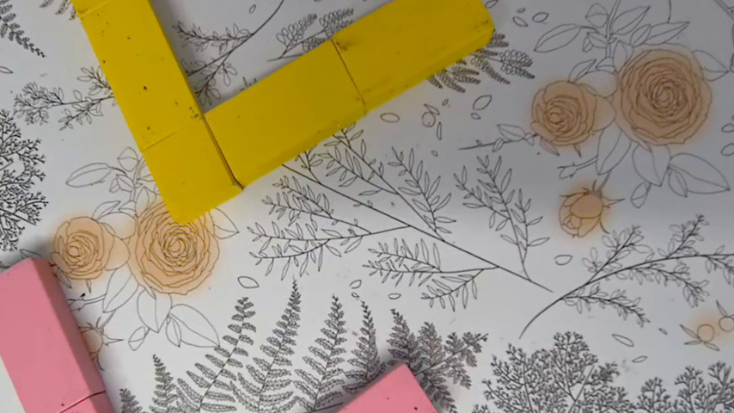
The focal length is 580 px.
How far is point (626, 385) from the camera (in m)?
0.241
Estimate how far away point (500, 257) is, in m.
0.247
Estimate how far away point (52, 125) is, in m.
0.263
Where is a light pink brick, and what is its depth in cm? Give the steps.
Location: (19, 299)
Edge pixels: (6, 270), (68, 407)
Span in pixels = √((68 - 6)² + (407 - 270)²) = 150 px
True span ≈ 6.0 cm
Depth = focal length · true span / span in pixels = 580 · 6.0 / 150 = 23.2 cm
